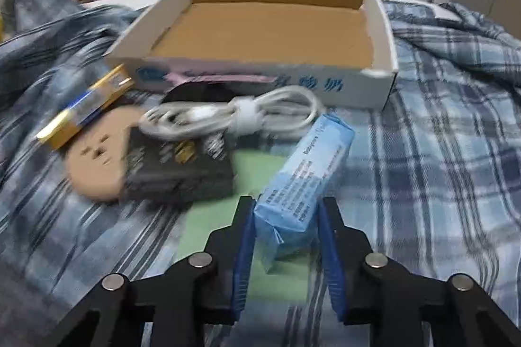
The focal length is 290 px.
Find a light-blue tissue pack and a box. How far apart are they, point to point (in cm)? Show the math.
Light-blue tissue pack: at (308, 179), depth ≈ 12.8 cm
Box: at (268, 35), depth ≈ 29.6 cm
Gap in the image plane ≈ 12.5 cm
Depth gap = 29.6 - 12.8 = 16.8 cm
Distance = √(gap in the image plane² + depth gap²) = √(12.5² + 16.8²) = 20.9 cm
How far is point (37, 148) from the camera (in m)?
0.185
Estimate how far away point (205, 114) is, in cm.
16.8
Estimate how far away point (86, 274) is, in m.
0.125
